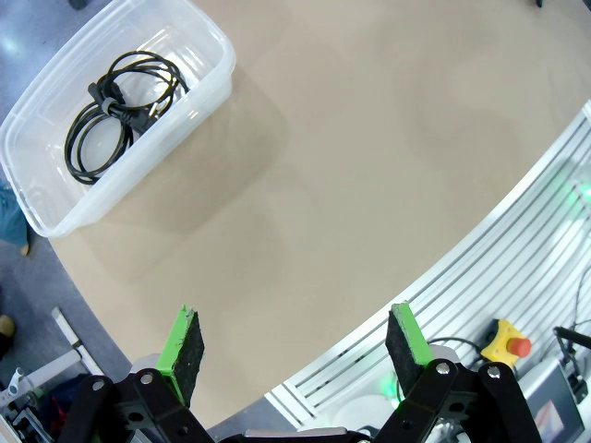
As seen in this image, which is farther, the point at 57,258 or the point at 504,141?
the point at 57,258

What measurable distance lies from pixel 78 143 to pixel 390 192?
0.454m

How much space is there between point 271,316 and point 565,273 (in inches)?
26.08

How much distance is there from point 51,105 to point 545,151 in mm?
779

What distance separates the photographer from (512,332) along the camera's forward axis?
20.94 inches

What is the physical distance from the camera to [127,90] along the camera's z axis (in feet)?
1.423

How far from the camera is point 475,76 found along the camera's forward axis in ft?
1.429

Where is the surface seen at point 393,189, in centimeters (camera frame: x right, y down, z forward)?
(13.3, -5.2, 43.9)

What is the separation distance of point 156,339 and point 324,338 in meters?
0.244

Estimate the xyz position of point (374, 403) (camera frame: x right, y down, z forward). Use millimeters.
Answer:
(149, 333, 562)

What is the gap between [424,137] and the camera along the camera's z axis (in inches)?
17.24

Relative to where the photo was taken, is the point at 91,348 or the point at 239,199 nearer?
the point at 239,199

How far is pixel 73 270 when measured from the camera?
0.443 meters

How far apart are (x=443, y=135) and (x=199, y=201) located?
1.170 feet

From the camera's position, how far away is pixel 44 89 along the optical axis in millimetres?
345

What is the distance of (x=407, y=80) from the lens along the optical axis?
437 millimetres

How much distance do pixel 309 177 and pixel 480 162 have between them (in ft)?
0.841

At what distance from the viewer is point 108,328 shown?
44.4 centimetres

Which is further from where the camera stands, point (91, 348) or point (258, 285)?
point (91, 348)

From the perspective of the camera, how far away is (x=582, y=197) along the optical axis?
1.900 feet

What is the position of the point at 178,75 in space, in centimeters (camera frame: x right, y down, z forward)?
(-15.9, -20.7, 40.3)
